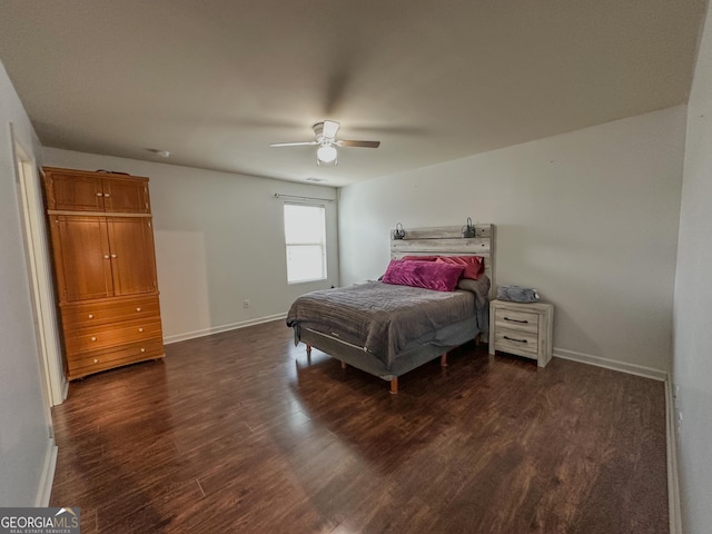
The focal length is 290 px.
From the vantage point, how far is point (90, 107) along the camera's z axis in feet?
7.49

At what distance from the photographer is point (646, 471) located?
167cm

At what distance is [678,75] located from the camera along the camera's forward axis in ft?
6.51

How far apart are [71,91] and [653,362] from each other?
5.26m

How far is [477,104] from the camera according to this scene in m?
2.39

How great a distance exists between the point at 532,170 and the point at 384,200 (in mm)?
2298

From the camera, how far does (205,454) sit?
1888mm

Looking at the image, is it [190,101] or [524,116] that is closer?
[190,101]

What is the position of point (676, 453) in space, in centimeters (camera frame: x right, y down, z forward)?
(177, 103, 160)

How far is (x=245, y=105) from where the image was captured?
7.57ft

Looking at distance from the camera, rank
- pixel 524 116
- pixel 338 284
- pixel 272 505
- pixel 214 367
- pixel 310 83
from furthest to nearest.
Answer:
pixel 338 284 → pixel 214 367 → pixel 524 116 → pixel 310 83 → pixel 272 505

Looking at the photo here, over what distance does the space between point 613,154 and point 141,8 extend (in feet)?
12.4

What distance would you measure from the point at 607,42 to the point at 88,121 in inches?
153

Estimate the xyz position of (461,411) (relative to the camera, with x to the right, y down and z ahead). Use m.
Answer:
(0.84, 1.15, 2.31)

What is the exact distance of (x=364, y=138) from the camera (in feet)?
10.5

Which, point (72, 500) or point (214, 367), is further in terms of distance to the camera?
point (214, 367)

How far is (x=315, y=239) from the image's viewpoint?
5.83 metres

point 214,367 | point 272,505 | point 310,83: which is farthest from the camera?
point 214,367

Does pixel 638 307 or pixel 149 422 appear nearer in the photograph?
pixel 149 422

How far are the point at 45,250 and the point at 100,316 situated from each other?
0.81 meters

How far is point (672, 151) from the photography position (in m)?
2.53

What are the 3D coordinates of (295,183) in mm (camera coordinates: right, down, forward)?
(-1115, -1545, 5340)

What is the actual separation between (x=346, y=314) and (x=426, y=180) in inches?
105
